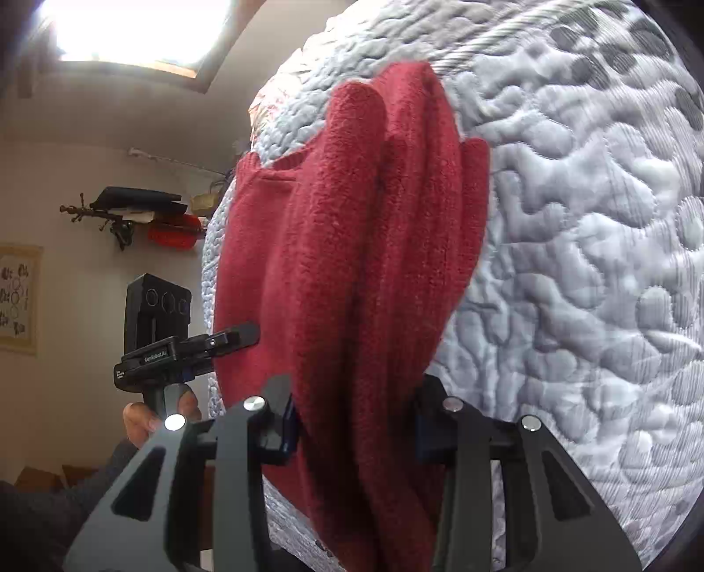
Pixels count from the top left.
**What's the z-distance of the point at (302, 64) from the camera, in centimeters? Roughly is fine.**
About 81 centimeters.

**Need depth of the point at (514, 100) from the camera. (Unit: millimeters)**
About 101 millimeters.

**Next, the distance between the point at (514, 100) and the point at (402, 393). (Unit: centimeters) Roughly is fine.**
About 16 centimeters.

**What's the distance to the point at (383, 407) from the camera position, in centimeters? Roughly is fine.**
About 8 centimeters.

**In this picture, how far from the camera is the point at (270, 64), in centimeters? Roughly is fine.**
About 130 centimeters.

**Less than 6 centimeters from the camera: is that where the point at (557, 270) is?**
No.

